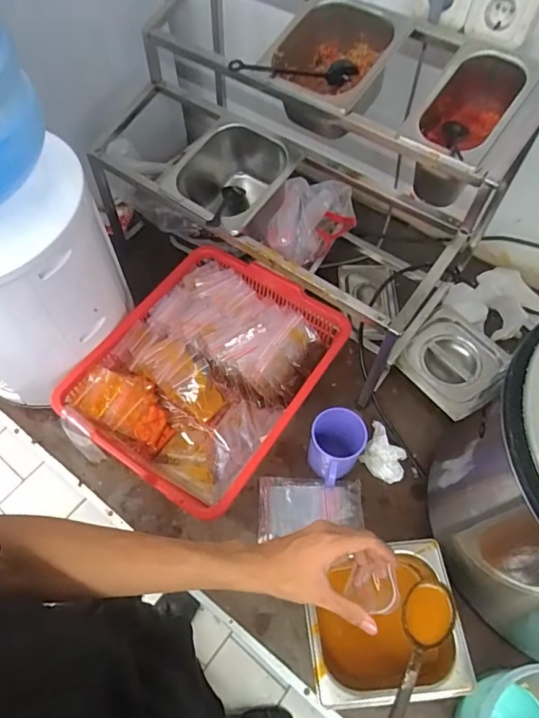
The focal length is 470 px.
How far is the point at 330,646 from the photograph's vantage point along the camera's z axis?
2.074 ft

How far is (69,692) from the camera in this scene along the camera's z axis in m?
0.322

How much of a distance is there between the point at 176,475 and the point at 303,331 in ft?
1.043

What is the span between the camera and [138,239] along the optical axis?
0.932 meters

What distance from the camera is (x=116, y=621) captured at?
1.408ft

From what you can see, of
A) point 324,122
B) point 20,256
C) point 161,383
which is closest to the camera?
point 20,256

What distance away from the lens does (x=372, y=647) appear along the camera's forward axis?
61.4 cm

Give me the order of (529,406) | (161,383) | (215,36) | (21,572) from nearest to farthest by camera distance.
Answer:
(21,572) < (529,406) < (161,383) < (215,36)

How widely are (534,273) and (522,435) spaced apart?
0.636m

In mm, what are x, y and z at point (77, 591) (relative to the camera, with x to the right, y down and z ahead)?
(-173, 210, 412)

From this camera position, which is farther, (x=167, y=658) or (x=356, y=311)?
(x=356, y=311)

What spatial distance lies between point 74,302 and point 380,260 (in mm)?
571

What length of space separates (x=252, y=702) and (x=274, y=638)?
31.65 inches

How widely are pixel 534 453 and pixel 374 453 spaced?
31.6 cm

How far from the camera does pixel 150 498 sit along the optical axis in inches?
27.92

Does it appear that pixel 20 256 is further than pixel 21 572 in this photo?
Yes

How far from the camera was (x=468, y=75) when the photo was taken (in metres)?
0.628

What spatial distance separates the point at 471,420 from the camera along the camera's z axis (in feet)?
2.055

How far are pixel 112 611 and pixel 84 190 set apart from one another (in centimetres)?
49.1

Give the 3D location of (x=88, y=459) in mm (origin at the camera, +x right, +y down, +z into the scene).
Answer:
(-294, 163, 747)

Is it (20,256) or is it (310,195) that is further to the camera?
(310,195)

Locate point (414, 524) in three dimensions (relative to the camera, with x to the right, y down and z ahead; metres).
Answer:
(0.219, 0.251, 0.710)

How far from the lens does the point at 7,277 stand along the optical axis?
525mm
